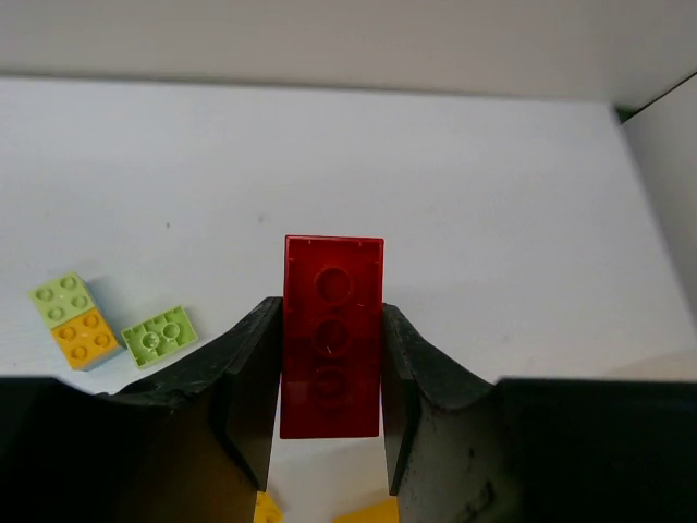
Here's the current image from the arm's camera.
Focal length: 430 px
From where the picture was taken, the spot at (558, 367) is about 440 mm away.
Judging by eye, the spot at (23, 190) is 333 mm from the camera.
Of the spot at (32, 184) and the spot at (220, 104), the more remote from the camera is the spot at (220, 104).
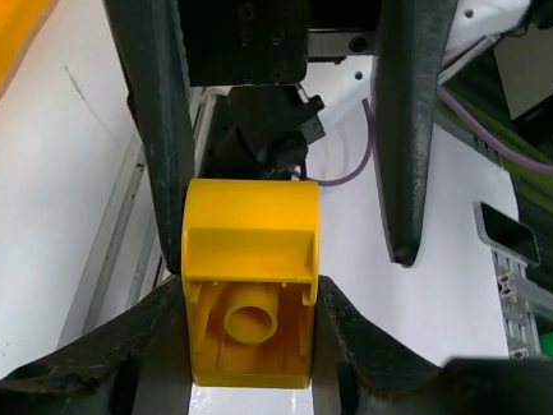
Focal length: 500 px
From where the picture was taken, the spot at (5, 65) is about 430 mm away.
Judging by eye, the spot at (153, 272) is 468 mm from the camera.
Of the spot at (465, 340) and the spot at (317, 118), the more remote from the camera is the spot at (465, 340).
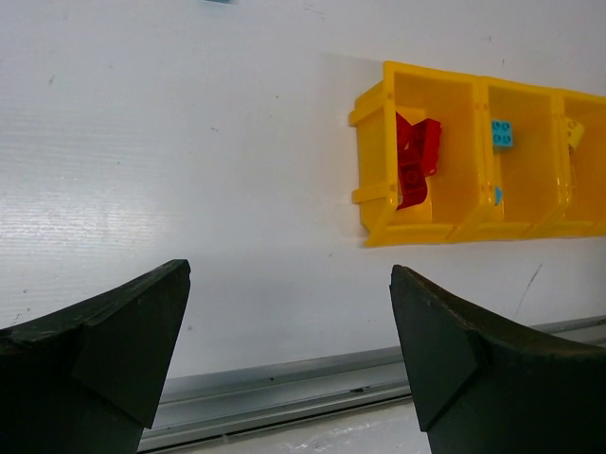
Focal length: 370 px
From where the picture was taken, the spot at (571, 428) is about 54 mm away.
Judging by eye, the spot at (258, 268) is 378 mm from the camera.
Of the spot at (290, 15) and the spot at (67, 304), the more remote from the camera is the spot at (290, 15).
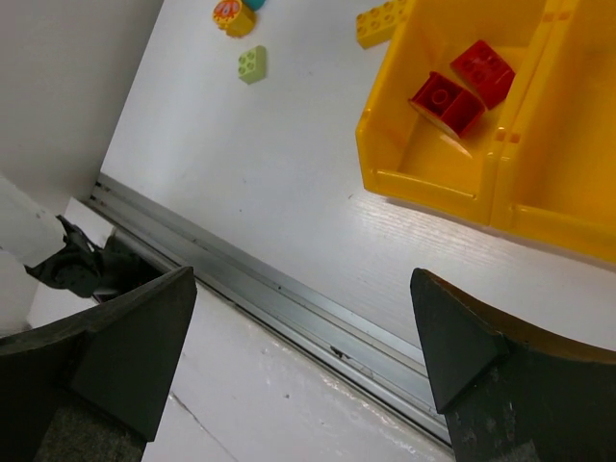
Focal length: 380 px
From where the picture was taken, the spot at (288, 304) is about 433 mm away.
Judging by eye, the spot at (572, 321) is 281 mm from the camera.
Of the spot at (602, 360) and the spot at (17, 194), the more remote from the camera is the spot at (17, 194).
